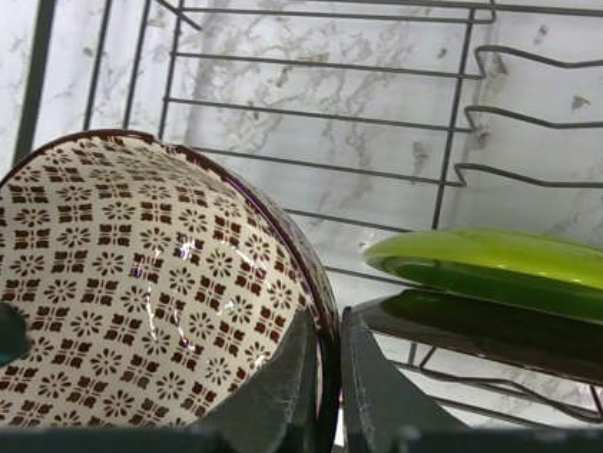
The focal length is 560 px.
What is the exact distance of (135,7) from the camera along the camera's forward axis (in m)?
0.426

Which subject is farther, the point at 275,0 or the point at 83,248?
the point at 275,0

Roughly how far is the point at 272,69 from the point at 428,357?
213 millimetres

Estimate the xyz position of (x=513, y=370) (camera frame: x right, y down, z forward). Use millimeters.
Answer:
(122, 83, 312)

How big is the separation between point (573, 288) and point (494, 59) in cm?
19.1

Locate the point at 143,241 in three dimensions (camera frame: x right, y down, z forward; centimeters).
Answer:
(-5.1, 0.5, 18.5)

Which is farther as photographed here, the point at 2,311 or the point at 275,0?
the point at 275,0

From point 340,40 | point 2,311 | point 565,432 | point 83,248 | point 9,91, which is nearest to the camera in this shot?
point 565,432

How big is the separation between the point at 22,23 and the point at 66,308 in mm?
371

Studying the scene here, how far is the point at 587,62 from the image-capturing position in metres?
0.308

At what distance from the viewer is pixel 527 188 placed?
315 mm

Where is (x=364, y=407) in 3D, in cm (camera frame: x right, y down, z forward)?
(0.9, 2.7, 8.3)

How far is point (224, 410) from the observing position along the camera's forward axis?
8.4 cm

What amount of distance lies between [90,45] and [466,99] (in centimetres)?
28.6

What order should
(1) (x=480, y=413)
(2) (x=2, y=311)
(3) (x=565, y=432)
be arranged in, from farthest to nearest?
1. (1) (x=480, y=413)
2. (2) (x=2, y=311)
3. (3) (x=565, y=432)

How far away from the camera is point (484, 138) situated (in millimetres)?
326

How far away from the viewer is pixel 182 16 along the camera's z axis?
38.8 cm

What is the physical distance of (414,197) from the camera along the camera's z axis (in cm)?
33.9

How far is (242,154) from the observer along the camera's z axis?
381mm

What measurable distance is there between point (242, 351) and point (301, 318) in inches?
2.45

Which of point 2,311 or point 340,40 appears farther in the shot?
point 340,40

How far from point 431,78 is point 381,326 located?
0.195 metres

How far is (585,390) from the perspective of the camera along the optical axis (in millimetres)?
296
